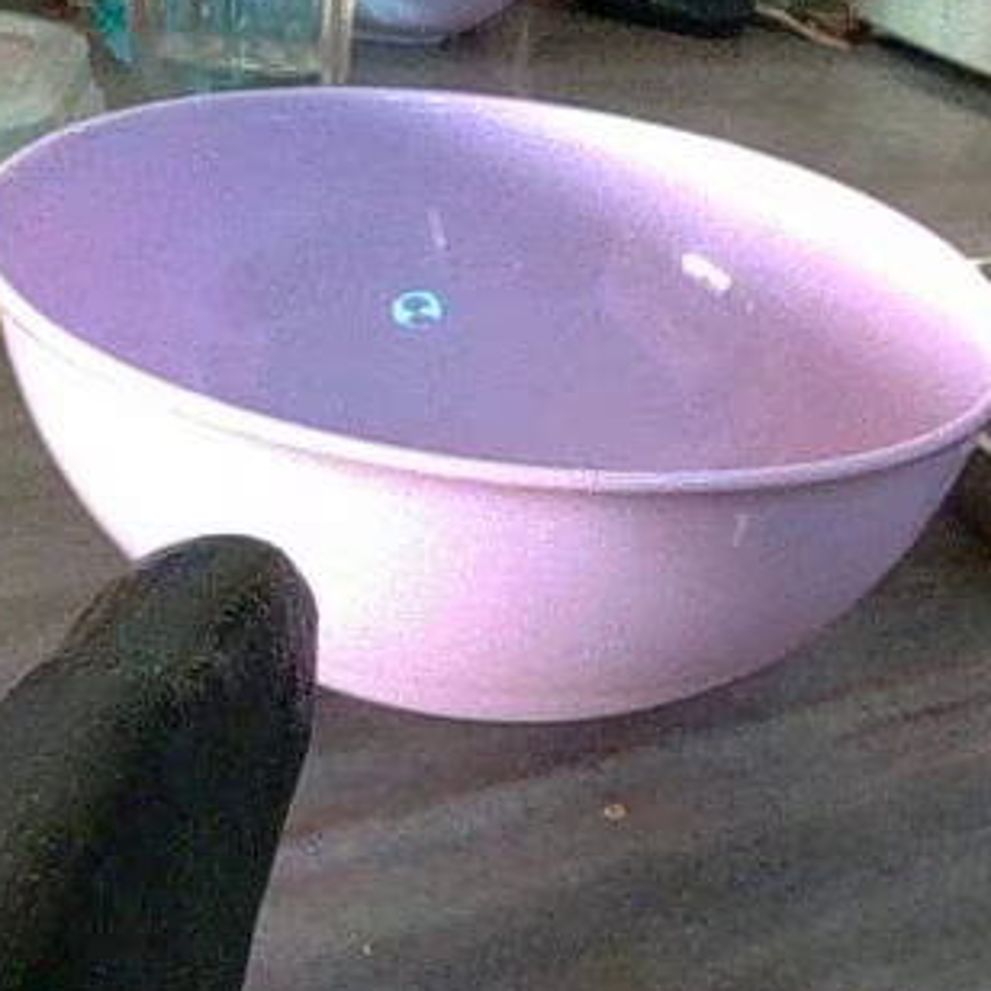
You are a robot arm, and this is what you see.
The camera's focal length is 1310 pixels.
The bowl at <471, 390> is approximately 0.12 m in width.
